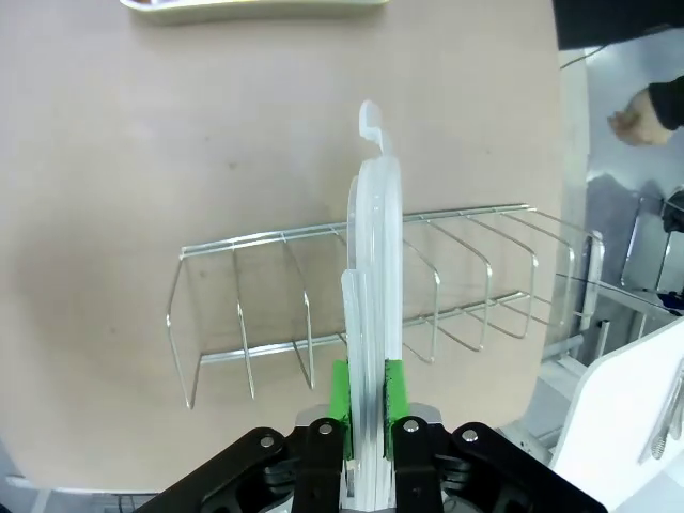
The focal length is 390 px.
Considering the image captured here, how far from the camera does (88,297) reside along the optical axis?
0.267 metres

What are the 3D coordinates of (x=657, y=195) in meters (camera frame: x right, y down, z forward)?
(1.560, -0.359, 1.396)

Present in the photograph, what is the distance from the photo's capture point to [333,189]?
0.898 feet

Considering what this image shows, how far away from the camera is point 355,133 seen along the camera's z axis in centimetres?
26.5

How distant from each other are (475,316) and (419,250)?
80mm

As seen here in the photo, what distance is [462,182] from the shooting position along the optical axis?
288 mm

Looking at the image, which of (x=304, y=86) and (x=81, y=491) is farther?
(x=81, y=491)

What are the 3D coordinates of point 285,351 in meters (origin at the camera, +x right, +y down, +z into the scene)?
(-0.039, 0.065, 0.301)

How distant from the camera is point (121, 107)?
0.774 feet

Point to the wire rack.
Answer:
(308, 343)

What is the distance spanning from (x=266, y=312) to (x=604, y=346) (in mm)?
1913

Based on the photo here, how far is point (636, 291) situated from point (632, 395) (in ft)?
4.905

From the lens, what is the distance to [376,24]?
246 mm

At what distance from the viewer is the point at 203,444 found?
31.5 cm

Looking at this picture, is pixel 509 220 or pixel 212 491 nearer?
pixel 212 491

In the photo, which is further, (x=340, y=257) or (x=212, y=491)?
(x=340, y=257)

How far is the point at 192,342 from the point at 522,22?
15.07 inches

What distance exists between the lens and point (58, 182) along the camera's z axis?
24.1 cm

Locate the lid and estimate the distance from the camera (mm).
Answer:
(373,310), 134 mm
